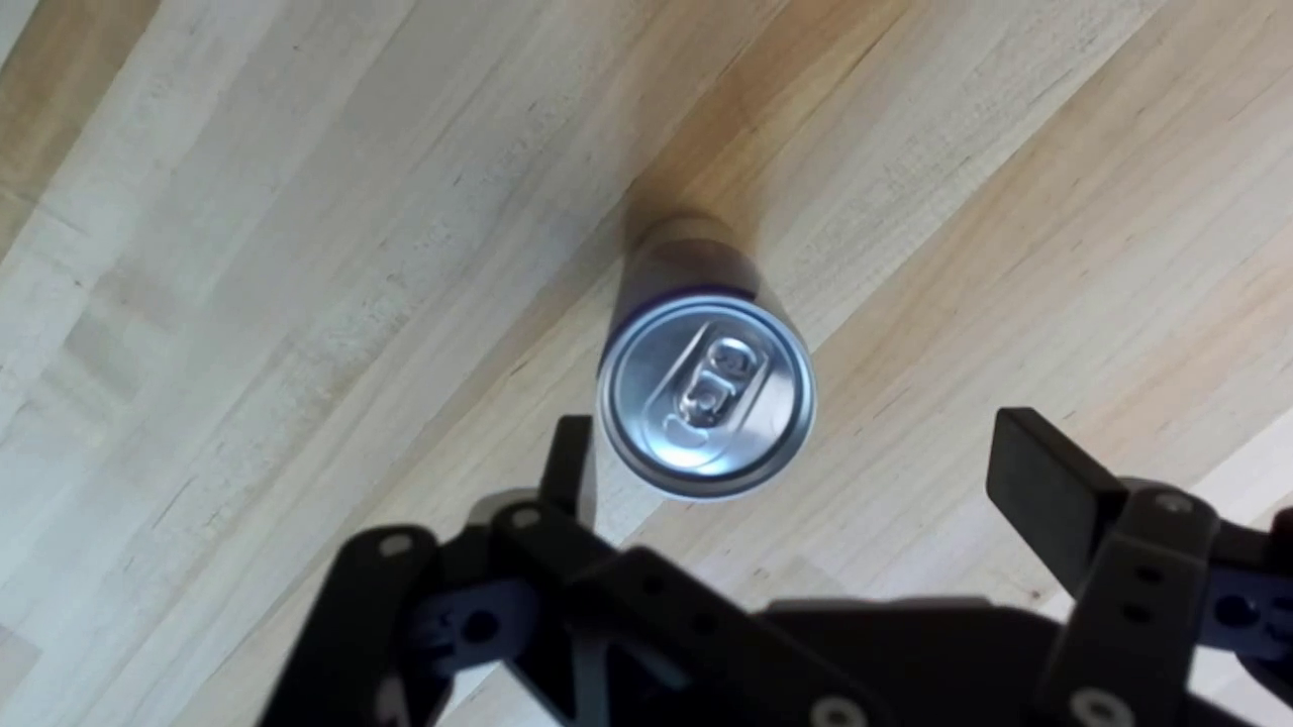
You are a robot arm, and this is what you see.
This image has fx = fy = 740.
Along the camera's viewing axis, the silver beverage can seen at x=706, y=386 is 17 cm out.
